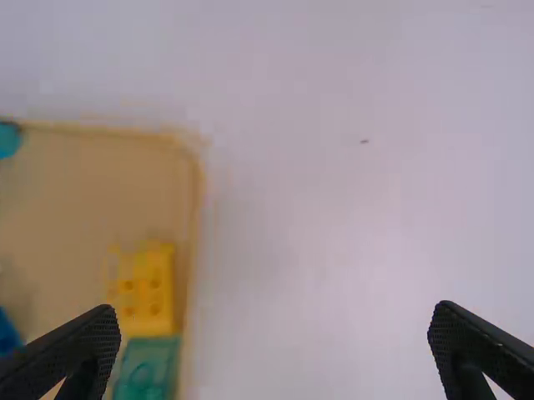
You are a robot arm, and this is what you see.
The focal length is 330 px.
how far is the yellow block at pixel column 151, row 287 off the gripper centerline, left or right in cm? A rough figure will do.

left by 8 cm

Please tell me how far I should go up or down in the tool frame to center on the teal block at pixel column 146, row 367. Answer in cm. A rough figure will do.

down by 12 cm

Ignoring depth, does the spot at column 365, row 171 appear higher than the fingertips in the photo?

yes

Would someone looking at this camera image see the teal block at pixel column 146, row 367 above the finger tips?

no

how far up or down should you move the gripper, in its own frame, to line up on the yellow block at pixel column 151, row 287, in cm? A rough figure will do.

down by 7 cm

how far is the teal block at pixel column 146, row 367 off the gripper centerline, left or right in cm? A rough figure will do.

left by 8 cm

